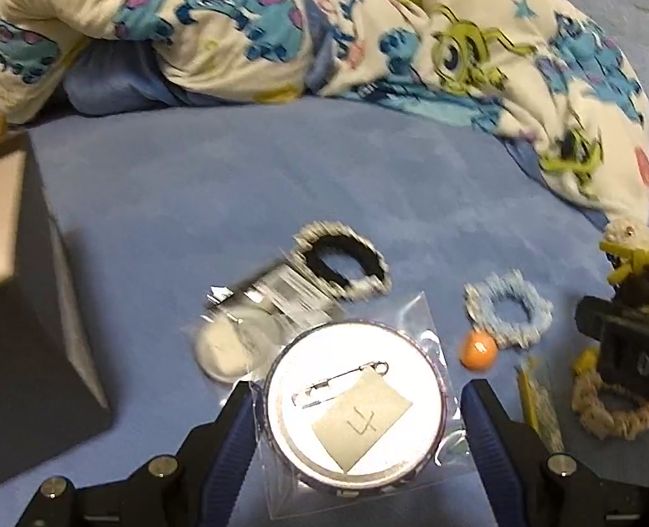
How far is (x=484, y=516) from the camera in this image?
162 millimetres

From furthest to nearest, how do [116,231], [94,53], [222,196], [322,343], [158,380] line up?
1. [94,53]
2. [222,196]
3. [116,231]
4. [158,380]
5. [322,343]

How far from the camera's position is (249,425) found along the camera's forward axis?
0.103 meters

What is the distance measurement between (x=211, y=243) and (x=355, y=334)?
0.235m

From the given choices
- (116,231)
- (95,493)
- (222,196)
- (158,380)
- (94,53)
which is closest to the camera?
(95,493)

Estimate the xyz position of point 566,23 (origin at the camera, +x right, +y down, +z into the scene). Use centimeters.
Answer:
(42.2, -44.8, 52.5)

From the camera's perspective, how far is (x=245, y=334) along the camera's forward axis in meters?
0.239

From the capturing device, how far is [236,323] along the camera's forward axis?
0.245 m

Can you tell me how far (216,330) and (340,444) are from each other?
0.159 meters

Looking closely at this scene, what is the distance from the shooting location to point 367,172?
0.424 m

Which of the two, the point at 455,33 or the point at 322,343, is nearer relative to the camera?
the point at 322,343

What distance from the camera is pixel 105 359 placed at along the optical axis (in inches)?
9.15

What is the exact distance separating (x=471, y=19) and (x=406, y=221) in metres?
0.469

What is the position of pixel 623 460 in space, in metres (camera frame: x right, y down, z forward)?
(0.185, 0.123, 0.173)

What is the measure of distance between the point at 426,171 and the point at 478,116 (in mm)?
201

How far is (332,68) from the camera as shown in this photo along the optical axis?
1.957 ft

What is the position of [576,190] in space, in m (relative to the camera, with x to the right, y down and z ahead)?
(0.276, -0.085, 0.372)

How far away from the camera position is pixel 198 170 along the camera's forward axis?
422 millimetres

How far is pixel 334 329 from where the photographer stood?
4.69 inches

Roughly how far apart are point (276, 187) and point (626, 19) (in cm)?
79.3

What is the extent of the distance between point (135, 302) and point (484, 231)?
0.306 metres

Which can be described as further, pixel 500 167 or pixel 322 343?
pixel 500 167
